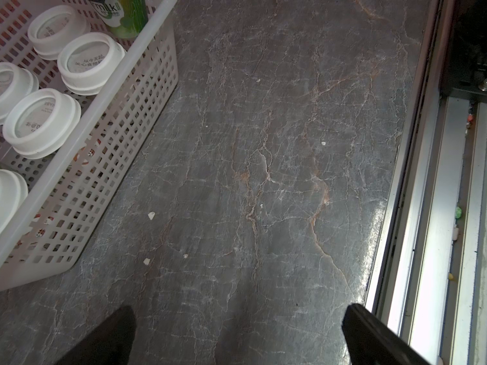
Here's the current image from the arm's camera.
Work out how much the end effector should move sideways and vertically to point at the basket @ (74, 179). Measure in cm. left 14.4 centimetres, up 1.1 centimetres
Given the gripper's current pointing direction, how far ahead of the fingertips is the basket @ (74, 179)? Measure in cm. about 11.2 centimetres
